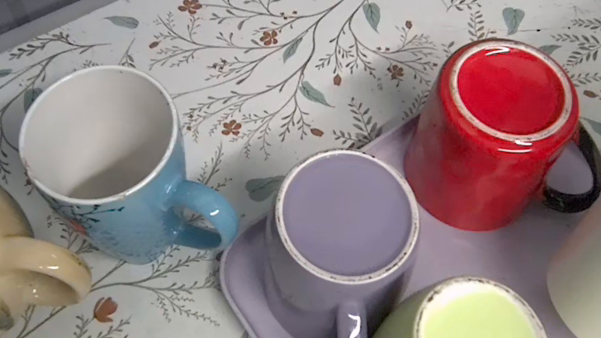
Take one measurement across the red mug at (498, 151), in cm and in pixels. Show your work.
Real span ≈ 10.8 cm
Edges: (475, 42), (513, 221)
Apparent span = √((513 − 475)² + (221 − 42)²) = 183 px
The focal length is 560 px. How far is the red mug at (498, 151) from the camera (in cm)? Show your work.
Distance from the camera = focal length × real span ÷ apparent span = 560 × 10.8 ÷ 183 = 33.0 cm
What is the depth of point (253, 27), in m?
0.465
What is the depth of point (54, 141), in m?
0.317
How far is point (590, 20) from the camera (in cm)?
46.9
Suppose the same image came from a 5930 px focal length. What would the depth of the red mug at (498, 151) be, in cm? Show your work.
Distance from the camera = focal length × real span ÷ apparent span = 5930 × 10.8 ÷ 183 = 350.0 cm
